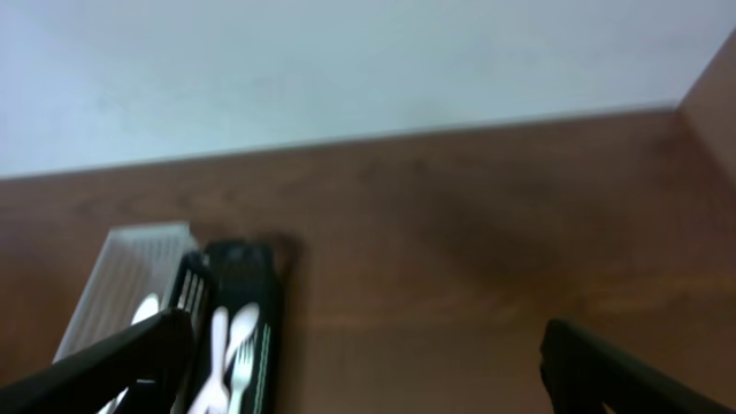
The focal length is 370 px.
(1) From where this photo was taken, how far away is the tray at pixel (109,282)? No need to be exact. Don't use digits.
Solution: Fifty-one centimetres
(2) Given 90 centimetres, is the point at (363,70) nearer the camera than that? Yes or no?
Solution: Yes
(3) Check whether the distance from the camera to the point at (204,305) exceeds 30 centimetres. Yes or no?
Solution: Yes
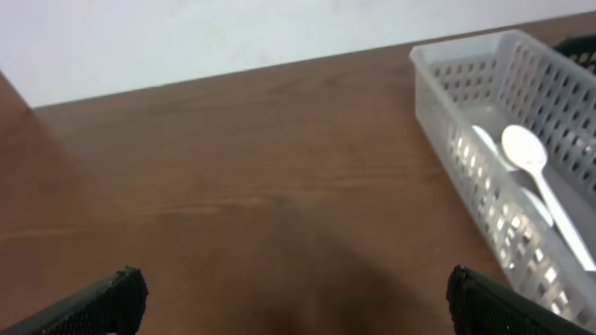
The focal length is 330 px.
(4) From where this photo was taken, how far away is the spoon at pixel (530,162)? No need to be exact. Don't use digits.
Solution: Thirty-three centimetres
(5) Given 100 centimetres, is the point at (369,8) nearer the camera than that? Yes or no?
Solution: Yes
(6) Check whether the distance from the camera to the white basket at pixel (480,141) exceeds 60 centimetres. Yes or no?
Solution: No
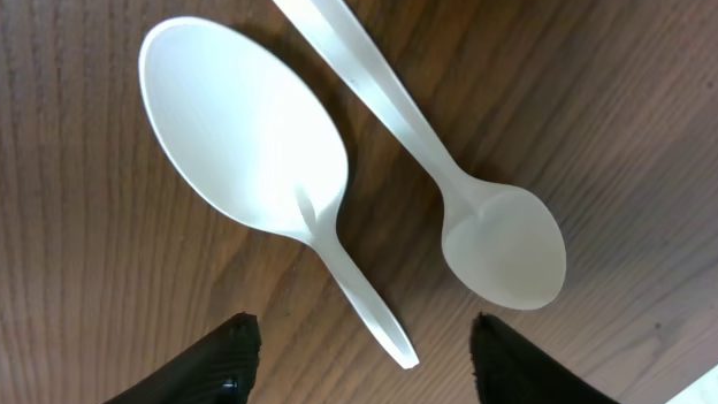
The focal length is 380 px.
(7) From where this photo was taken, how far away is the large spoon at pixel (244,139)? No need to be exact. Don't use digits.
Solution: Nine centimetres
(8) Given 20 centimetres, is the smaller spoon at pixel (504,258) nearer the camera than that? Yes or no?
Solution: Yes
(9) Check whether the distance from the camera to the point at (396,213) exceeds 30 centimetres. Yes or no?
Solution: No
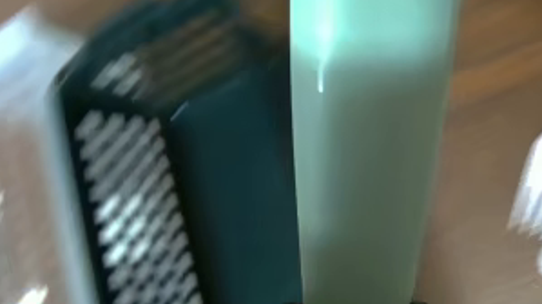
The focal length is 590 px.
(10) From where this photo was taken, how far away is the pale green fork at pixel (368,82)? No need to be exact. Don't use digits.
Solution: Six centimetres
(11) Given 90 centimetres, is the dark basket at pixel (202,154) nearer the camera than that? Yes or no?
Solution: Yes
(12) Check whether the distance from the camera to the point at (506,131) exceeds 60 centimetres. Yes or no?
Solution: No
